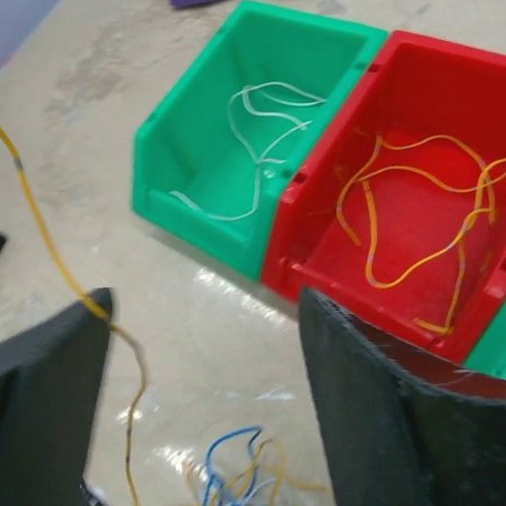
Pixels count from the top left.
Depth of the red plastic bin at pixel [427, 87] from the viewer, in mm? Roughly 282 millimetres.
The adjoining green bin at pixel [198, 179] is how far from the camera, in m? It's 0.365 metres away.
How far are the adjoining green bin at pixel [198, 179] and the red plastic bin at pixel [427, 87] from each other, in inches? The distance is about 7.1 inches.
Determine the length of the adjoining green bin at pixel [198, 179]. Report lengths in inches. Around 7.0 inches long.
